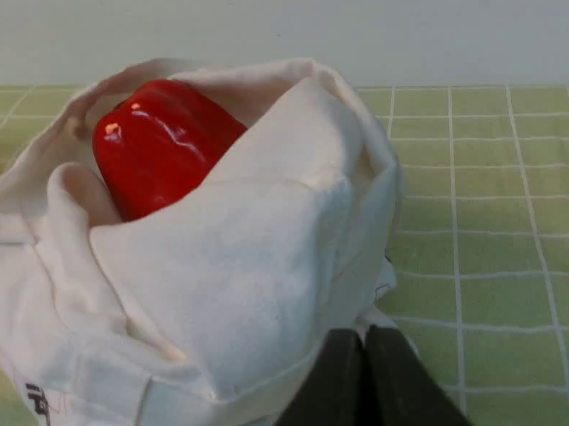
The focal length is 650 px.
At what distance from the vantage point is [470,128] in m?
0.51

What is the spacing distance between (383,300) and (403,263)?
0.110 ft

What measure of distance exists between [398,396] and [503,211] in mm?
350

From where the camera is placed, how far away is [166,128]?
0.32m

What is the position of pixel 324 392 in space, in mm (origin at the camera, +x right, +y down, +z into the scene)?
(6, 25, 91)

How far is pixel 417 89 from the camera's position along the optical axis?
1.869 ft

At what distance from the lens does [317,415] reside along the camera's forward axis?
3.35 inches

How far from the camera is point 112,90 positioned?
13.83 inches

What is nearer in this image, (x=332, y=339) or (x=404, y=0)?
(x=332, y=339)

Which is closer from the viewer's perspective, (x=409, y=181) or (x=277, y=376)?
(x=277, y=376)

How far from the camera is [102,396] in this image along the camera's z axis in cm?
21.4

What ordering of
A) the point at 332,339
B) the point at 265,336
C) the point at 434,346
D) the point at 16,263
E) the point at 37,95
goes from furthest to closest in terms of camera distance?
1. the point at 37,95
2. the point at 434,346
3. the point at 16,263
4. the point at 265,336
5. the point at 332,339

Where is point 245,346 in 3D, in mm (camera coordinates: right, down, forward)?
(-12, 41, 204)

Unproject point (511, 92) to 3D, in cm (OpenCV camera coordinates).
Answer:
(19.4, -10.4, 54.8)

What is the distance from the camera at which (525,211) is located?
1.351 feet

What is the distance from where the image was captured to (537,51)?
0.53 m

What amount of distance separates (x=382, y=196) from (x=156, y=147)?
0.13m

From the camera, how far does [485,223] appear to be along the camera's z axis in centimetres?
40.6

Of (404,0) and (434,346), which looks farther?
(404,0)

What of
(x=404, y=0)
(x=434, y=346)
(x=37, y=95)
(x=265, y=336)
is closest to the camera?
(x=265, y=336)

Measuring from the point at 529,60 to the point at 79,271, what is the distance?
1.420 feet

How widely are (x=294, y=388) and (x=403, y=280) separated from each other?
6.70 inches

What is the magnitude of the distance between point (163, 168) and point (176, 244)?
11.5cm
